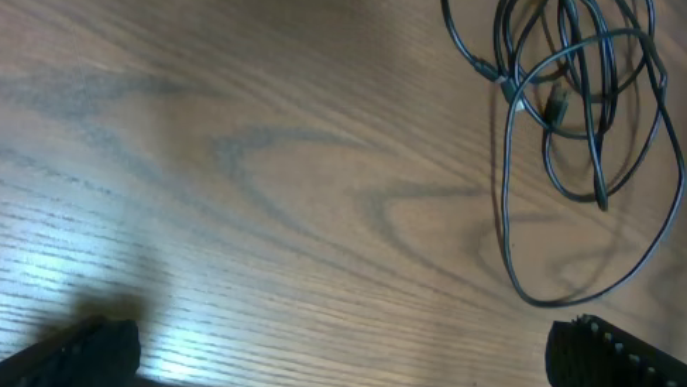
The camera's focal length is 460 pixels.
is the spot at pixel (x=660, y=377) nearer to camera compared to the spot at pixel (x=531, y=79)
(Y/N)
Y

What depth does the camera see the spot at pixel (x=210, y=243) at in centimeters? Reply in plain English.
About 29.4 centimeters.

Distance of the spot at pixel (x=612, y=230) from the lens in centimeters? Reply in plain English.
Looks like 43.2 centimeters.

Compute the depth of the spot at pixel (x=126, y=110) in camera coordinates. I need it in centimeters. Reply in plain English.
The camera is 26.7 centimeters from the spot at pixel (x=126, y=110).

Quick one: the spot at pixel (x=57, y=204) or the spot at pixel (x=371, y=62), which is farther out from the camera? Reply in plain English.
It's the spot at pixel (x=371, y=62).

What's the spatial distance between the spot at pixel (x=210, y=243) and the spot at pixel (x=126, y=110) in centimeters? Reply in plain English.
Looks like 9.5 centimeters.

